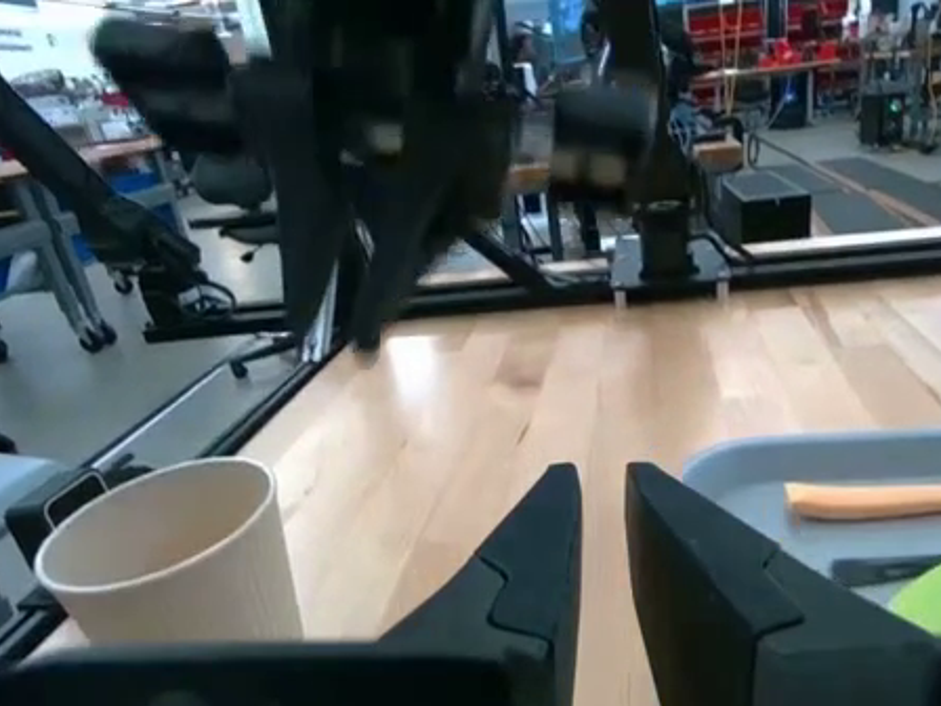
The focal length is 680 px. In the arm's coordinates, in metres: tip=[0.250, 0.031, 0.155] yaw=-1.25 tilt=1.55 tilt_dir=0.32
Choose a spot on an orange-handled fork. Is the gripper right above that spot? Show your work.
Orange-handled fork: at (927, 499)
Where the gripper would land: below the image
Offset right in the image ~ 0.171 m
Offset up in the image ~ 0.210 m
Image right, in the arm's axes = (cos(yaw), sin(yaw)) = (cos(-1.25), sin(-1.25)) = (0.315, -0.949)
Image up, in the arm's axes = (-sin(yaw), cos(yaw)) = (0.949, 0.315)
Move = offset right * image right + offset up * image up = 0.171 * (0.315, -0.949) + 0.210 * (0.949, 0.315) = (0.253, -0.096) m
Goal = tip + move = (0.250, 0.031) + (0.253, -0.096) = (0.503, -0.065) m
Distance to move = sqrt(0.253**2 + (-0.096)**2) = 0.271 m
Lined up (within 0.02 m)? 0.271 >= 0.02, so no
